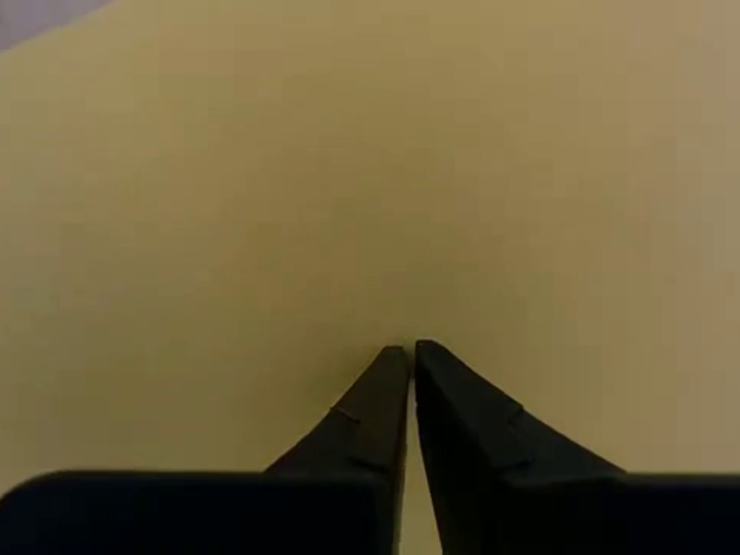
1. Next, the distance between the surface at (159, 99) and the surface at (600, 347).
The direct distance between the surface at (159, 99) and the surface at (600, 347) works out to 10.8 cm.
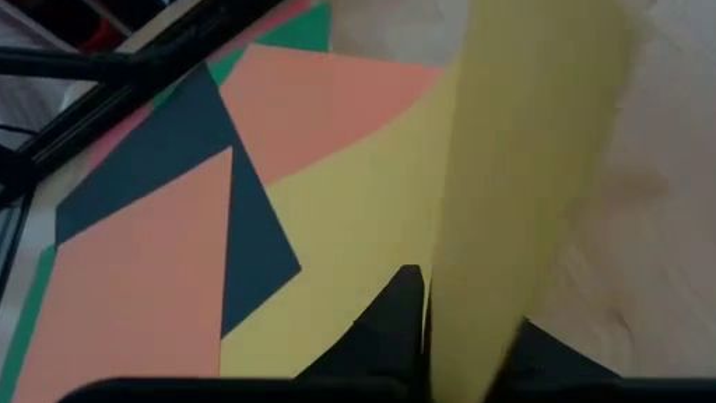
2. Next, the distance between the surface at (325, 281) and the surface at (227, 224).
The direct distance between the surface at (325, 281) and the surface at (227, 224) works out to 10.6 cm.
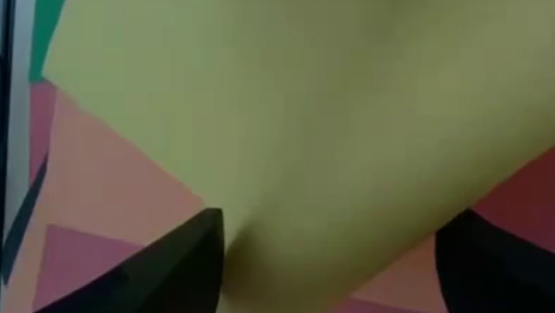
3. Next, the distance between the surface at (212, 271) and the surface at (220, 24).
The direct distance between the surface at (212, 271) and the surface at (220, 24) works out to 12.3 cm.
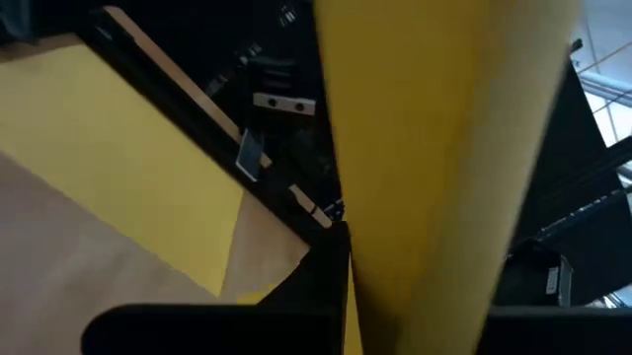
4. Next, the distance between the surface at (139, 36) and the surface at (577, 148).
The direct distance between the surface at (139, 36) and the surface at (577, 148) works out to 180.4 cm.
